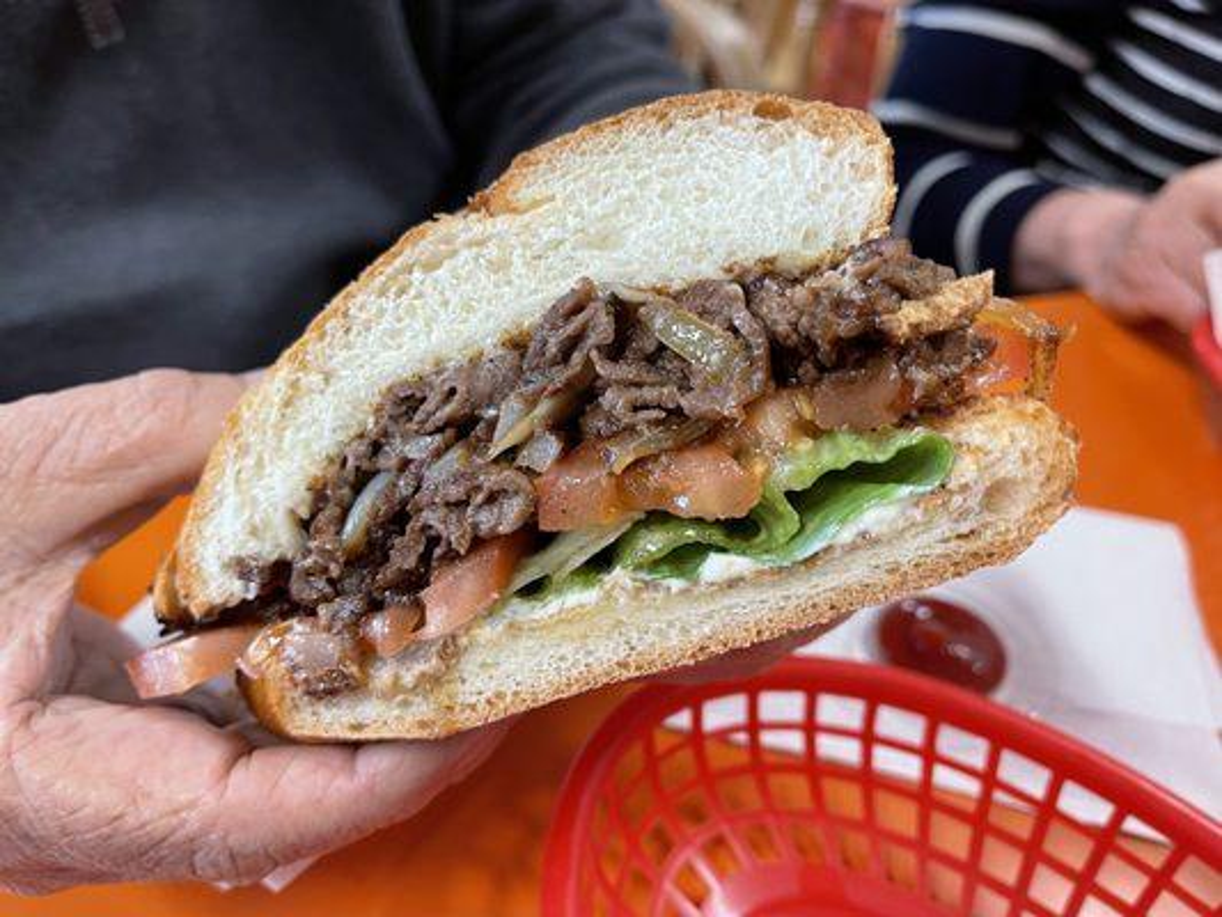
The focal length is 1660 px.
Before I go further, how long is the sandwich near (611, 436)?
Around 5.1 inches

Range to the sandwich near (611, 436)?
Around 9.6 inches

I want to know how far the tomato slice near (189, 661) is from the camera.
Around 9.5 inches

